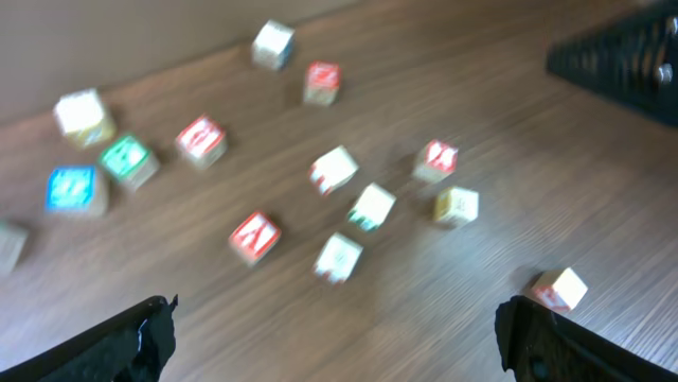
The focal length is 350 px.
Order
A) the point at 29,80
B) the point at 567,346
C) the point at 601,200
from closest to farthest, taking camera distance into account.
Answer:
the point at 567,346
the point at 29,80
the point at 601,200

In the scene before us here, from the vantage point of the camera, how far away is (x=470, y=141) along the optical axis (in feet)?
1.358

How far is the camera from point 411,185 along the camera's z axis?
1.235ft

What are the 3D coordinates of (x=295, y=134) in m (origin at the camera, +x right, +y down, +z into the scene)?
(-0.048, -0.061, 0.367)

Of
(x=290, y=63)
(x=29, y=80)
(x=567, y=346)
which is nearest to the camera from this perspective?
(x=567, y=346)

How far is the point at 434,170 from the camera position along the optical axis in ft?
1.182

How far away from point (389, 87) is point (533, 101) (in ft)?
0.676

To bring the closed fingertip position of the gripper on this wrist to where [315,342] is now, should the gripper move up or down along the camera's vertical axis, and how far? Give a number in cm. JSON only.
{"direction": "down", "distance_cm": 9.9}

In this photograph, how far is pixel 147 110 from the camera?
34.2 centimetres

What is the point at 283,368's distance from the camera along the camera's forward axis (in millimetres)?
290

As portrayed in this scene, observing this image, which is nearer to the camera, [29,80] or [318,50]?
[29,80]

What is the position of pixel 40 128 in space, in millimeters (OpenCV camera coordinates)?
(-276, -58, 314)

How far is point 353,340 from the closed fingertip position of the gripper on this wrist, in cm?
23.6

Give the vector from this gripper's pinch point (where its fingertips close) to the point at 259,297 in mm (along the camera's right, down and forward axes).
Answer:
(-71, 60, 210)

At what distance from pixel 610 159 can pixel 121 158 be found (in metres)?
0.572

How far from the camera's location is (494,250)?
371 millimetres

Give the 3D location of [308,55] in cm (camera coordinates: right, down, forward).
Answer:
(-3.7, -16.1, 40.7)

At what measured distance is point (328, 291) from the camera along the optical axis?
319 mm

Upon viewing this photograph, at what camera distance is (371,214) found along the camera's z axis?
0.323m

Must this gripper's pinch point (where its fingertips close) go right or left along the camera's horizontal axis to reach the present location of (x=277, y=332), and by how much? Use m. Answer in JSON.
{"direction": "left", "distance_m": 0.054}

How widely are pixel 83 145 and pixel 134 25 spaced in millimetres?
119

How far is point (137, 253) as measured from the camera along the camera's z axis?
0.296 m

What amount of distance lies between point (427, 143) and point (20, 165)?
39.7 cm

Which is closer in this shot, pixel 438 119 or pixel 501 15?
pixel 438 119

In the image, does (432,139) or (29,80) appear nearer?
(29,80)

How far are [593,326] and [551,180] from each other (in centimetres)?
16.7

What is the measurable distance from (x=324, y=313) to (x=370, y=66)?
0.951 ft
